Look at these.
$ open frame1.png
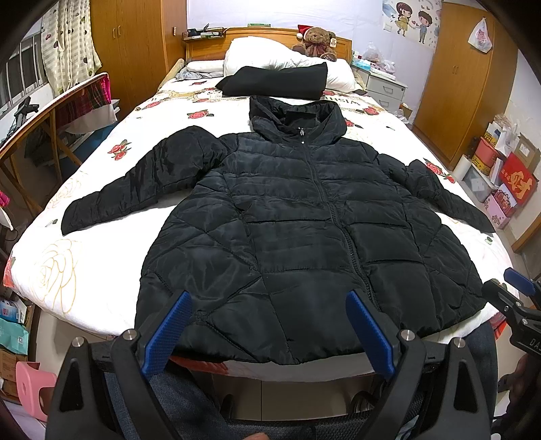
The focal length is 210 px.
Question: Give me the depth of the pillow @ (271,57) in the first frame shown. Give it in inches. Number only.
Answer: 37

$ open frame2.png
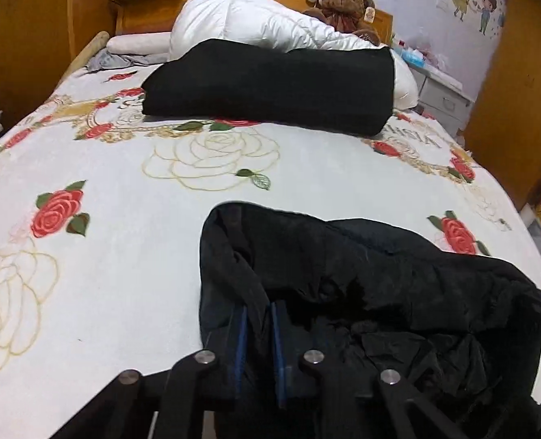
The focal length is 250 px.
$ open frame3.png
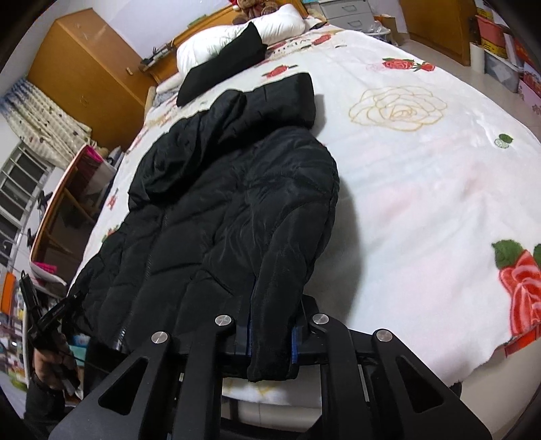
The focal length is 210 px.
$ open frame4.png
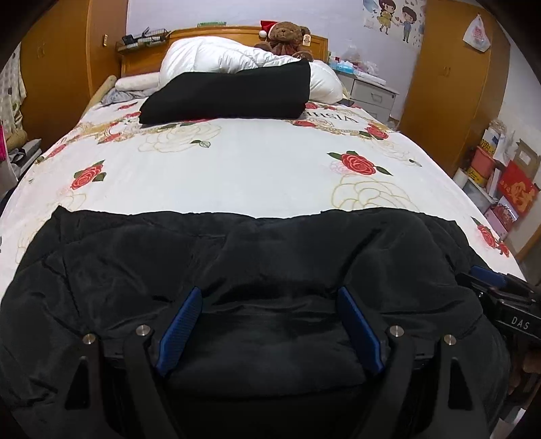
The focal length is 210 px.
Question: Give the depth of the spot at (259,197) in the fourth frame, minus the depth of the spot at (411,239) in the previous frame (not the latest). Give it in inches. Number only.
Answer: 6

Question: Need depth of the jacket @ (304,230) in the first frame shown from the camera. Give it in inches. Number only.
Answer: 11

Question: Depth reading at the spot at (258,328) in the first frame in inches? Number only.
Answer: 6

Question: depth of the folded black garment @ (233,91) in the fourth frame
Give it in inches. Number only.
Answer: 19

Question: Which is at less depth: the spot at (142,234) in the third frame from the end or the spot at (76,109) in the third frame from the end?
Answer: spot at (142,234) in the third frame from the end

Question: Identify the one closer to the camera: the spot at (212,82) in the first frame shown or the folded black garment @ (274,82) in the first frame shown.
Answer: folded black garment @ (274,82) in the first frame shown

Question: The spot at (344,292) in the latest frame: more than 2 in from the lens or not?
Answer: Yes

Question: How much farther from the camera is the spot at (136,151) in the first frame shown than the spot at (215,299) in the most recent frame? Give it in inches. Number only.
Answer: 16

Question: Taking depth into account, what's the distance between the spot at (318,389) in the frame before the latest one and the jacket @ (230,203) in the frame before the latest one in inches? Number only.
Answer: 8

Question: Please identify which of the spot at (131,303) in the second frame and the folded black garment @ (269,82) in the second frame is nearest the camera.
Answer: spot at (131,303) in the second frame

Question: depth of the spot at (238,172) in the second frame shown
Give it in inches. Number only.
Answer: 13

